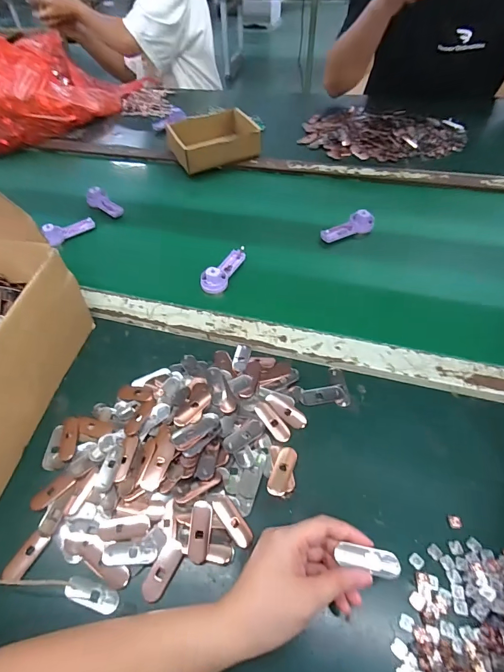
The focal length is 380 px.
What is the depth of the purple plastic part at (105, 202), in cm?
71.4
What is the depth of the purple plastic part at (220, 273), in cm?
57.8
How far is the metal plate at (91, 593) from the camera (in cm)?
33.6
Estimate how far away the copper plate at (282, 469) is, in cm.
39.1
